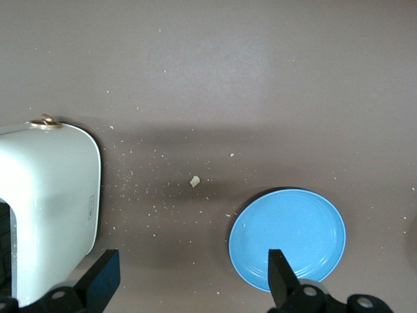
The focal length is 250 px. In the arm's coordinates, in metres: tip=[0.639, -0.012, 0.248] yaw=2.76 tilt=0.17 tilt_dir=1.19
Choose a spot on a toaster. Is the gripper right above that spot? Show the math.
Toaster: pixel (46, 208)
Going straight down, the gripper lands at: (203, 156)
Offset right in the picture ≈ -0.167 m
Offset up in the picture ≈ -0.015 m
Picture right, in the arm's axes = (cos(yaw), sin(yaw)) = (cos(2.76), sin(2.76)) = (-0.928, 0.372)
Picture up, in the arm's axes = (-sin(yaw), cos(yaw)) = (-0.372, -0.928)
Move = offset right × picture right + offset up × picture up = -0.167 × (-0.928, 0.372) + (-0.015) × (-0.372, -0.928) = (0.161, -0.048) m
New position = tip + move = (0.639, -0.012) + (0.161, -0.048) = (0.800, -0.060) m
Distance to move = √(0.161² + (-0.048)²) = 0.168 m
Lined up (within 0.02 m)? 0.168 ≥ 0.02, so no
